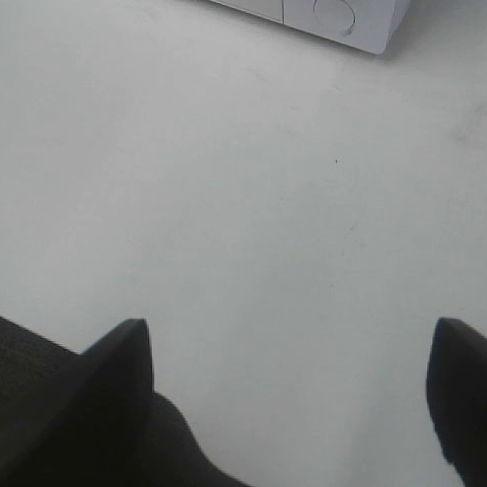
Input: alignment move for the microwave near (362,24) in centimetres? Roughly is fine.
Output: 7 cm to the right, then 8 cm up
Input: Along the direction of approach, how far does the microwave near (362,24) lie ahead of the tips in centimetres? Roughly is fine.
Output: 34 cm
Input: Fingertips to the round button near (340,19), what's the distance in centimetres? Roughly is fine.
Output: 36 cm
